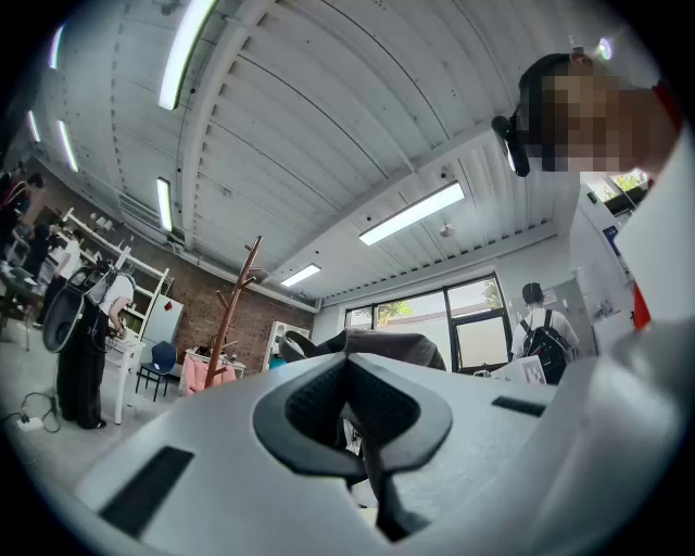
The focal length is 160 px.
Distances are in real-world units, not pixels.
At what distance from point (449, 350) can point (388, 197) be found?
2579mm

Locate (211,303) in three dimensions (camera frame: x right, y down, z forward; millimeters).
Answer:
(-2984, 580, 2959)

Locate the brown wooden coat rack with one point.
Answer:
(227, 318)

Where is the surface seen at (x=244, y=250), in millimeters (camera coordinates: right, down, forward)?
(-2005, -522, 2874)

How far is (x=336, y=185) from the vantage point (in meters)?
1.667

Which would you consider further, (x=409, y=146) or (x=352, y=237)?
(x=352, y=237)

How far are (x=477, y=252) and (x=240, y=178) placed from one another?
11.742ft

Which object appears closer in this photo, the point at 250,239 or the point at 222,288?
the point at 250,239

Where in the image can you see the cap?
(391, 344)

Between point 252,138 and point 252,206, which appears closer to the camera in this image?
point 252,138

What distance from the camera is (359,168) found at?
4.847 feet

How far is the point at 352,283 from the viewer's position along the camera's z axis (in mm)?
3765

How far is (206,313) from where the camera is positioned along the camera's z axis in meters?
2.838

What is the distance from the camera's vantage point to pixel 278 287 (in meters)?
4.024

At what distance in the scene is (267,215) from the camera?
2099mm

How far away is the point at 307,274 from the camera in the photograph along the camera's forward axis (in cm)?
271.4

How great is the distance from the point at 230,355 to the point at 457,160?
192.48 inches

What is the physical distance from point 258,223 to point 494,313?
13.224ft

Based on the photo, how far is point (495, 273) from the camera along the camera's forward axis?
2.194 meters
